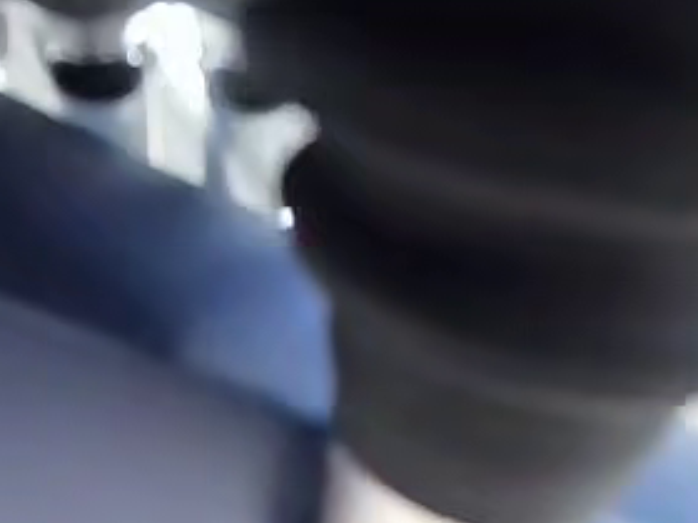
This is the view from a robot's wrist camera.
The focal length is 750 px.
Measured from the camera, point 120,334 is 3 inches away.
The estimated depth of point 574,476 from the camera is 3 inches.
The range from the camera to point 572,489 is 3 inches.
The camera's distance to point 135,461 comes out to 3 inches.
Measured in 3D, the distance from point 95,267 to point 574,476 is 2 inches.
Ranking point 95,267 and point 322,339 by depth, the farther comes out as point 322,339.
